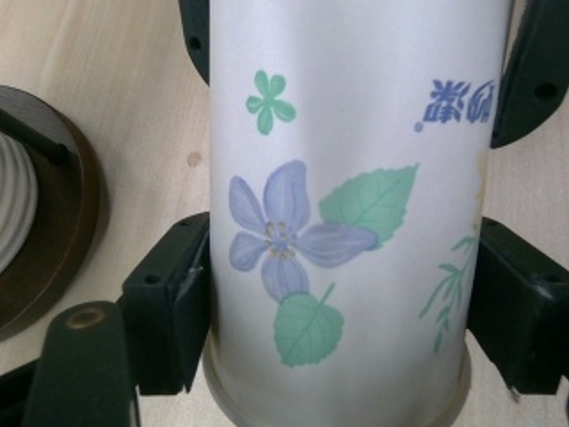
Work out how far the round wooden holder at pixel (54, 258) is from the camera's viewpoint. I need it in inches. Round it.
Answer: The depth is 6 inches.
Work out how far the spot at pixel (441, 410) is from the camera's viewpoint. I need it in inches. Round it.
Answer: The depth is 3 inches.
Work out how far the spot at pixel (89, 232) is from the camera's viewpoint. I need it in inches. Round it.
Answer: The depth is 6 inches.
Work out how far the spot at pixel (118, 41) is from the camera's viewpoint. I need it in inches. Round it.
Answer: The depth is 7 inches.
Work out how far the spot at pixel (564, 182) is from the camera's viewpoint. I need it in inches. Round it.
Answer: The depth is 5 inches.
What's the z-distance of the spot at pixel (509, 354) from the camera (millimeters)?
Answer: 64 millimeters, roughly.
